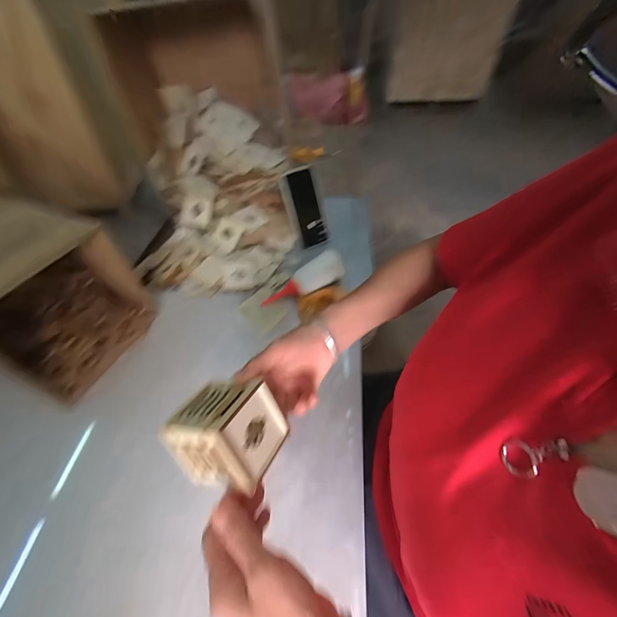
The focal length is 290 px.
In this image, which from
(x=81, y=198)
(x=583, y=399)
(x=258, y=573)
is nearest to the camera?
(x=583, y=399)

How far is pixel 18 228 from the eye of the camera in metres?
0.404

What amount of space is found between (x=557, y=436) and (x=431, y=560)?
0.125 metres

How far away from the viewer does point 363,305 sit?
0.352m

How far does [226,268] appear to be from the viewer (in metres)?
0.605

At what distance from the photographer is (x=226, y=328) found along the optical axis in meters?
0.529

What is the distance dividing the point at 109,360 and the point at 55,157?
57.6 centimetres

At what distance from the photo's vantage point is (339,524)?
347 mm

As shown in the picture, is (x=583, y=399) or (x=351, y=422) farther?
(x=351, y=422)

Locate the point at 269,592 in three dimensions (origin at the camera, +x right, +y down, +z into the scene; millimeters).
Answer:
(-26, 188, 192)

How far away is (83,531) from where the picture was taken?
13.18 inches

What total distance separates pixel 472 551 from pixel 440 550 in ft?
0.085

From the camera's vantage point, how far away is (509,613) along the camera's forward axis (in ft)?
0.520

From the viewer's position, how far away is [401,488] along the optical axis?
24.4 centimetres

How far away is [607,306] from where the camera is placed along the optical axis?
0.162m

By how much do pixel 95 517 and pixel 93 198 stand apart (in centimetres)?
75.8

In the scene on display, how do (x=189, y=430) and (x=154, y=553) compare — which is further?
(x=154, y=553)

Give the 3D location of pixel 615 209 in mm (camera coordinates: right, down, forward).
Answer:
(187, -60, 177)

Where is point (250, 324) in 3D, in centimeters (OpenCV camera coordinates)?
(-10.7, 2.9, 53.0)

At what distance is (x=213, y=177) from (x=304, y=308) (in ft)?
1.269

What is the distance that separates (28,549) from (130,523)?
9.4 centimetres

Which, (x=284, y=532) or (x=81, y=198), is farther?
(x=81, y=198)

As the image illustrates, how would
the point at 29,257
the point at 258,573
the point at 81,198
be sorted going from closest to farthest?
the point at 258,573 → the point at 29,257 → the point at 81,198
